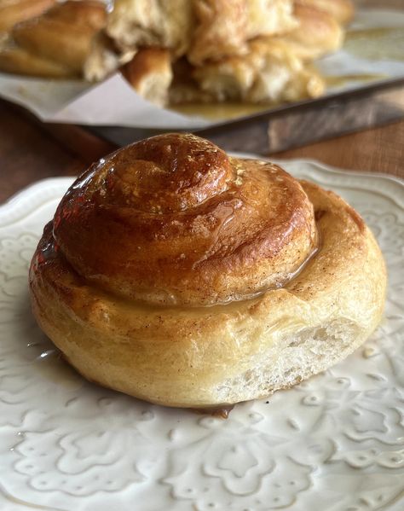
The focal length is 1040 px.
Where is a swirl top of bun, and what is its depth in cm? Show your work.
Position in the image: (184, 223)
Edge pixels: (54, 221), (314, 229)
Span in pixels = √((314 − 54)² + (229 − 221)²) = 260 px
Actual span ≈ 7.1 cm
Depth = focal length × actual span / span in pixels = 1040 × 7.1 / 260 = 28.4 cm
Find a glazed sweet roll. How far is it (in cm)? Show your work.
Position in the image: (204, 275)
Edge pixels: (32, 264), (383, 287)
Span in pixels = √((383 − 32)² + (287 − 264)²) = 352 px
Actual span ≈ 9.5 cm
Depth = focal length × actual span / span in pixels = 1040 × 9.5 / 352 = 28.1 cm
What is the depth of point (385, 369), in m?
0.29
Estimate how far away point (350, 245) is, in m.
0.30
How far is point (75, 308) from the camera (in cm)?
27.9
